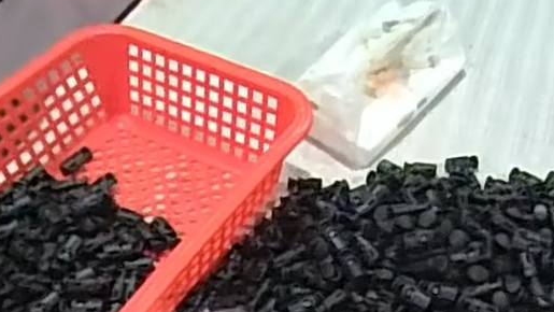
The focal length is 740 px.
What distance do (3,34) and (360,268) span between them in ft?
1.466

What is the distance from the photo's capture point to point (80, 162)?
1.963 feet

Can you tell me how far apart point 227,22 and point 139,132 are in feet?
0.598

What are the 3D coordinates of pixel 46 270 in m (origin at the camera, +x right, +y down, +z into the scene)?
(-0.153, 0.078, 0.506)

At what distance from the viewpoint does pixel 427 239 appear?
1.584ft

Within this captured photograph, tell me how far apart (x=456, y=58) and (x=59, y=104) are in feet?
1.124

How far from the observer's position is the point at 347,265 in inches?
19.52

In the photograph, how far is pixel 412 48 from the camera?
649 millimetres

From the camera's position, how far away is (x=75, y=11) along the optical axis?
29.90 inches

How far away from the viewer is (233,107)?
57.9 cm

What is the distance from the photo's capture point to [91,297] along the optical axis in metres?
0.492

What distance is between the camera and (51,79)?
0.588 metres

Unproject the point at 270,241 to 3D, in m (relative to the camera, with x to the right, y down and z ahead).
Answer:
(-0.004, 0.062, 0.529)

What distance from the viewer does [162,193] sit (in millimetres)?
583

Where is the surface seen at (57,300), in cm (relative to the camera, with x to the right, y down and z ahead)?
(-14.1, 9.5, 48.9)
